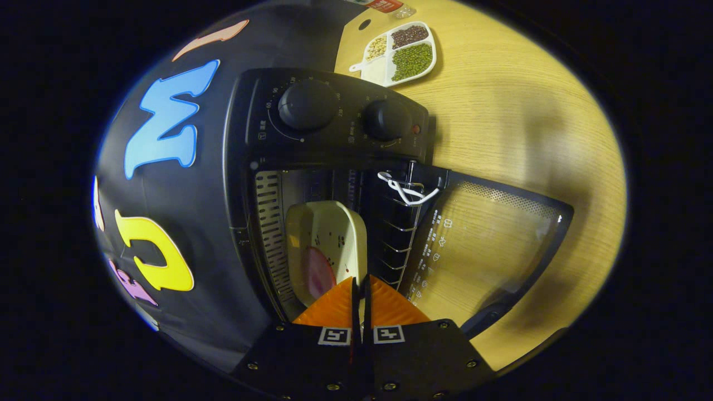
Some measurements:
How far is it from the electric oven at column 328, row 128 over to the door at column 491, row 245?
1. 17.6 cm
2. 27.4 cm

1.

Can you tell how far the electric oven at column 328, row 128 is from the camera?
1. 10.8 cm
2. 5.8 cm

1.

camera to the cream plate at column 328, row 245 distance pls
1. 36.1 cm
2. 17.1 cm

2.

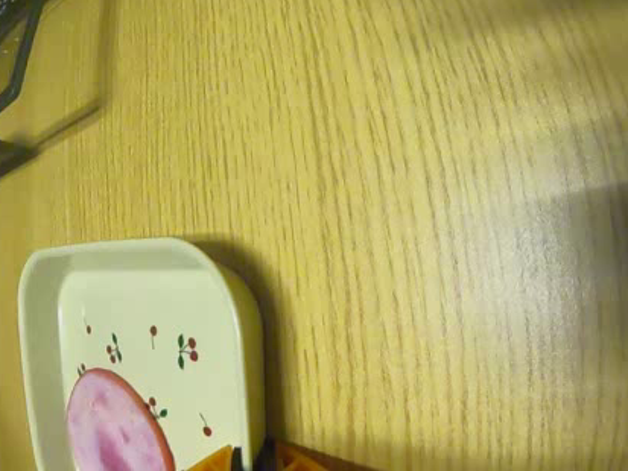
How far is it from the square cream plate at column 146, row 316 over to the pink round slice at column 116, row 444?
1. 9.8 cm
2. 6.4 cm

2.

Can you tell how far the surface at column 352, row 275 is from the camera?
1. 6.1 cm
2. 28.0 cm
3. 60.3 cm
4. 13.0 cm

4.

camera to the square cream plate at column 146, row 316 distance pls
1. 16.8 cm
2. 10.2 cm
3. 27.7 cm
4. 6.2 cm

1.

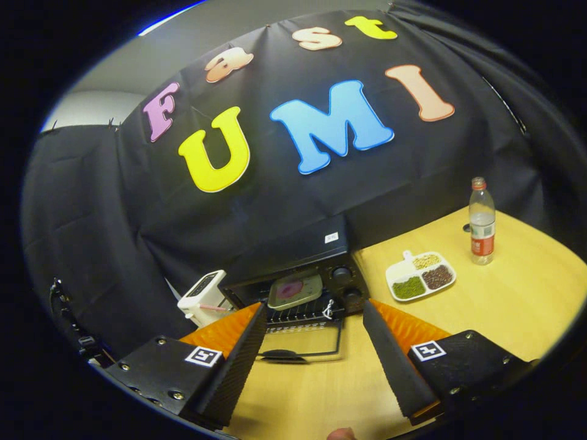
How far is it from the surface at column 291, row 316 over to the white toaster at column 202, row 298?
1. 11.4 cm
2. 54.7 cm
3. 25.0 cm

3.

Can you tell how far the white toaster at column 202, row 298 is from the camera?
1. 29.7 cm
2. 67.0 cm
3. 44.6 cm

3.

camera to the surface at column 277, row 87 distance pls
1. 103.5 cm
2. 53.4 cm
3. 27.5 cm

2.

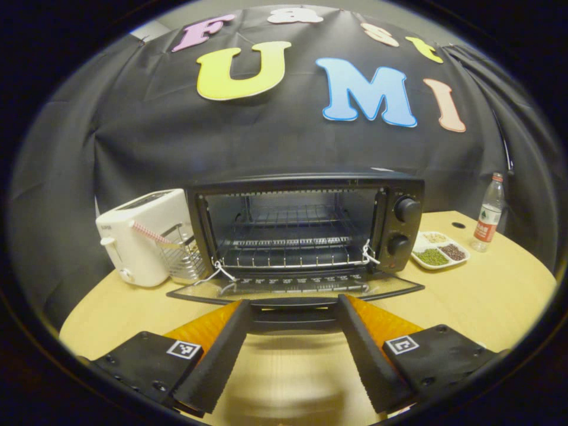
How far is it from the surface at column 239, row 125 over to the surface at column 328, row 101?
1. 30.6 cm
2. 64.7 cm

1.

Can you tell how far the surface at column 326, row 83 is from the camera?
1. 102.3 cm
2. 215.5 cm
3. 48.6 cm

3.

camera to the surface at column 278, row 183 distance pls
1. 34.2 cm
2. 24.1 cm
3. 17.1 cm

2.

